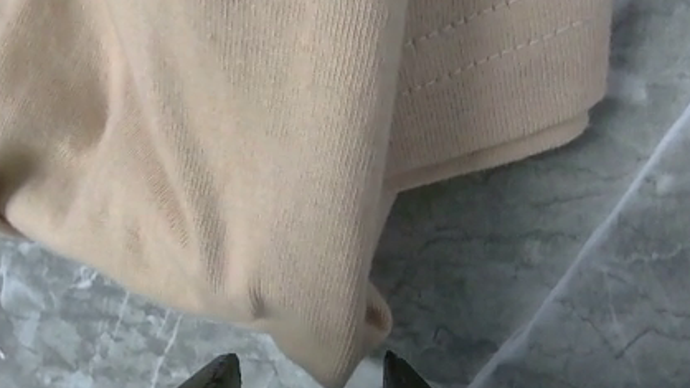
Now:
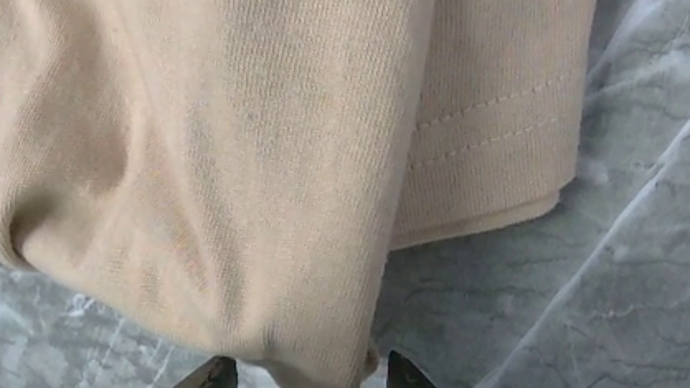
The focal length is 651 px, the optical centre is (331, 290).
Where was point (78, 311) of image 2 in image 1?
[85, 282]
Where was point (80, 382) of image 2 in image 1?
[93, 356]
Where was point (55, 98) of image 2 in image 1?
[28, 46]
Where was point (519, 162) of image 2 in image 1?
[538, 80]
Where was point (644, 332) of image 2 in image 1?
out of view
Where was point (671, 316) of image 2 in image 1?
out of view
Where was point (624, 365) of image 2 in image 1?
[672, 316]
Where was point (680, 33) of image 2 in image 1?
out of view
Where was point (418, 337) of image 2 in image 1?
[436, 293]
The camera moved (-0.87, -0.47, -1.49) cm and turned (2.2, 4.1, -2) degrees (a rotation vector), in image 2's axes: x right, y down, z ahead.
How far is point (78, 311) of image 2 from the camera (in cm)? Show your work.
Same point in image 1: (85, 282)
Lens distortion: small
With the camera's turn undone = (85, 282) rotated by (-2.2, -4.1, 2) degrees = (30, 297)
Shift in x = 30 − 78 = -48 px
Pixels from centre = 30 − 331 = -301 px
Depth = (focal length × move right − pixels from centre × move ahead) ÷ shift = (651 × (-0.87) − (-301) × (-1.49)) ÷ (-48) = (-566.37 − 448.49) ÷ (-48) = -1014.86 ÷ (-48) = 21.1 cm
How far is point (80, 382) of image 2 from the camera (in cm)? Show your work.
Same point in image 1: (93, 356)
Lens distortion: small
With the camera's turn undone = (93, 356) rotated by (-2.2, -4.1, 2) degrees = (35, 374)
Shift in x = 35 − 80 = -45 px
Pixels from centre = 35 − 331 = -296 px
Depth = (focal length × move right − pixels from centre × move ahead) ÷ shift = (651 × (-0.87) − (-296) × (-1.49)) ÷ (-45) = (-566.37 − 441.04) ÷ (-45) = -1007.41 ÷ (-45) = 22.4 cm
